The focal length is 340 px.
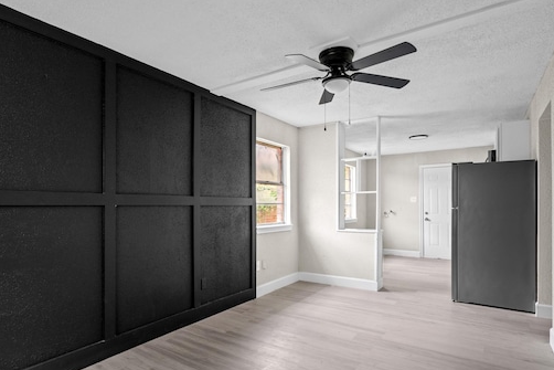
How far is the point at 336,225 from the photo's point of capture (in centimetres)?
516

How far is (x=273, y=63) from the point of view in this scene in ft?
9.91

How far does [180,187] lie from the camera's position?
335 cm

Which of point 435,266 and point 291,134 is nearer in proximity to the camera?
point 291,134

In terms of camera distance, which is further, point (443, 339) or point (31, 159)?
point (443, 339)

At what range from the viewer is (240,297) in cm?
403

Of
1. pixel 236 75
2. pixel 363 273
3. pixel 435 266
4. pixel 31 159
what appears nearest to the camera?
pixel 31 159

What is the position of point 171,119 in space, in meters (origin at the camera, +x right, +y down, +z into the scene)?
(-1.02, -0.62, 3.27)

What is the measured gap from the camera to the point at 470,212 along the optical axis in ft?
13.9

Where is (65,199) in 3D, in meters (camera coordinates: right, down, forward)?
(-1.50, 0.10, 2.31)

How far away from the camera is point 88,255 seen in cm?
246

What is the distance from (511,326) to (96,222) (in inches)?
157

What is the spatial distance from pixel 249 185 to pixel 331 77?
211 centimetres

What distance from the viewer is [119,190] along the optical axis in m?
2.73

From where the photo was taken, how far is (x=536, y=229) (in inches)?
153

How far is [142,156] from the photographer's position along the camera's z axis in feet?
9.66

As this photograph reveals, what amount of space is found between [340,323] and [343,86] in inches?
90.7

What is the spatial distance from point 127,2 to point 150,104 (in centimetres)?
107

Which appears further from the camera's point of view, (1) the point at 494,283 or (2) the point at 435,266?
(2) the point at 435,266

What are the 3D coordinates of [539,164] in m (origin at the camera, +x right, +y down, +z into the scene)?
(2.72, -0.21, 3.79)

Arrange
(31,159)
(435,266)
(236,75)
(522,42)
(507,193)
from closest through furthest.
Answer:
(31,159) → (522,42) → (236,75) → (507,193) → (435,266)

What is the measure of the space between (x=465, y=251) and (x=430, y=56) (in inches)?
96.8

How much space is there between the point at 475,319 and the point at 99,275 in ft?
12.2
